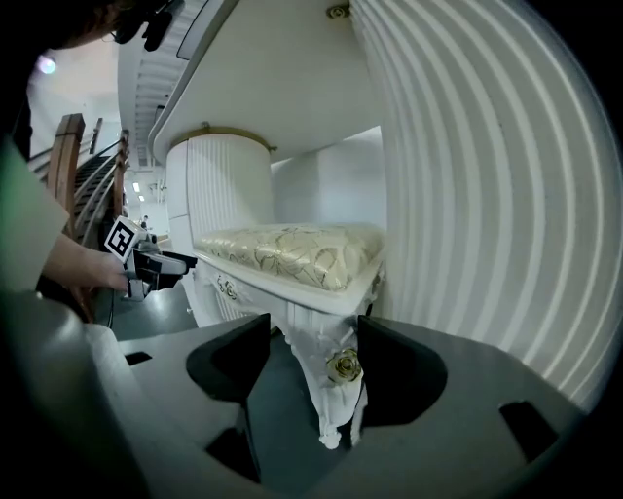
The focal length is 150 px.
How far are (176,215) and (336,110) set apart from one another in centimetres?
54.8

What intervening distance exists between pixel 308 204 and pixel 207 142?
0.458 meters

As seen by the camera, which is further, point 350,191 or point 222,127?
point 350,191

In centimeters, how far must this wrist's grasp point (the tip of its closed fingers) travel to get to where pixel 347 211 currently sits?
51.9

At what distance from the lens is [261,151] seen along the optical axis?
47.2cm

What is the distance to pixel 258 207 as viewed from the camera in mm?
482

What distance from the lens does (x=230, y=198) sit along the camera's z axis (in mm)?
405

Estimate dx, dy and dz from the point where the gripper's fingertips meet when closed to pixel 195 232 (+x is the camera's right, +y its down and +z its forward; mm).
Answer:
(-325, -94, 247)

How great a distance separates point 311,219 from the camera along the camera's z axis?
680mm

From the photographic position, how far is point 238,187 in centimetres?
41.7

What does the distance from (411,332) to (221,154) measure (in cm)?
54.6

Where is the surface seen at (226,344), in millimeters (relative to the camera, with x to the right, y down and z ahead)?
(-37, 43, 52)

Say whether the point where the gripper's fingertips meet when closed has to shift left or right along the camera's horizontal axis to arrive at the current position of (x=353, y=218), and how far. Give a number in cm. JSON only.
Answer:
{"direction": "right", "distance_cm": 17.2}

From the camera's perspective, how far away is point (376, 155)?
0.444m

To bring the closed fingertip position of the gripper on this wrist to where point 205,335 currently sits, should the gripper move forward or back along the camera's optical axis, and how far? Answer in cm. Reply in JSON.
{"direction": "back", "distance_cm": 5.5}

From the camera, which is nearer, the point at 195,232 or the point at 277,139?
the point at 195,232

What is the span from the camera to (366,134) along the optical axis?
17.40 inches

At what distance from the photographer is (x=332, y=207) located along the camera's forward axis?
600 mm

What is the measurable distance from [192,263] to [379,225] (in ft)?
1.815

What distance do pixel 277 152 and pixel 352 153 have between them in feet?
1.108

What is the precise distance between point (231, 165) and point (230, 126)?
12.9cm

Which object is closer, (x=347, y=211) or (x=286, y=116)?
(x=286, y=116)

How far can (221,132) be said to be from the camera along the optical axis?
34.4 cm

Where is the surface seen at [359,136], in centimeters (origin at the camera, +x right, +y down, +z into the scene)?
(18.0, -41.1, 46.0)

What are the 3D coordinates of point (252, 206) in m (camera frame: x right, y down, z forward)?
(-0.198, -0.136, 0.462)
